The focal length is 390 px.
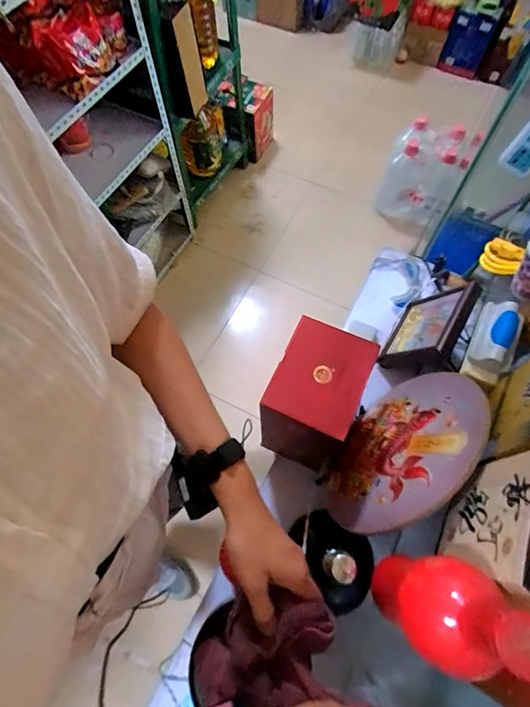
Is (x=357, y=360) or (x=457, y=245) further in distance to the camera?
(x=457, y=245)

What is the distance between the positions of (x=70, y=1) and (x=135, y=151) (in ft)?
1.393

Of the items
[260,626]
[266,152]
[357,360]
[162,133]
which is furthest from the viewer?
[266,152]

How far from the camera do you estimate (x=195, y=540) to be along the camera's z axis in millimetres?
1347

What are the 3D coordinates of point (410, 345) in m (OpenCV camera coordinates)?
(0.298, -0.017, 0.809)

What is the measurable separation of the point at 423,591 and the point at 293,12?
102.30 inches

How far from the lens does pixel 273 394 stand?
1.757 ft

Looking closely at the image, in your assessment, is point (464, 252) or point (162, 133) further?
point (162, 133)

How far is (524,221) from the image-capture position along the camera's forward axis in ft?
2.396

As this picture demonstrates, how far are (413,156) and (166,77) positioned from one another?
113.8cm

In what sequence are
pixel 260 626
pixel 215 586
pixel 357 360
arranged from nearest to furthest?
pixel 260 626
pixel 357 360
pixel 215 586

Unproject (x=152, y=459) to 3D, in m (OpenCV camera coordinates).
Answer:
(-0.107, 0.101, 0.375)

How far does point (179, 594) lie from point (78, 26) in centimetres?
156.0

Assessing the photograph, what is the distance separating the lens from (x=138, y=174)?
55.24 inches

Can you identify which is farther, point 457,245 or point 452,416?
point 457,245

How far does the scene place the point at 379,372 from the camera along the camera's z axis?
84.2 centimetres

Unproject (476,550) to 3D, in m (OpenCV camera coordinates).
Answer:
(0.222, 0.207, 0.414)

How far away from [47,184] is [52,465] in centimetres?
17.1

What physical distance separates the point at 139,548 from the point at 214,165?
1649mm

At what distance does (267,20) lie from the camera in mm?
2086

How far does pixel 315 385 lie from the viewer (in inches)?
21.26

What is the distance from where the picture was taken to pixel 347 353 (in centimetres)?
55.5

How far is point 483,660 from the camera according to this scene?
0.315 meters
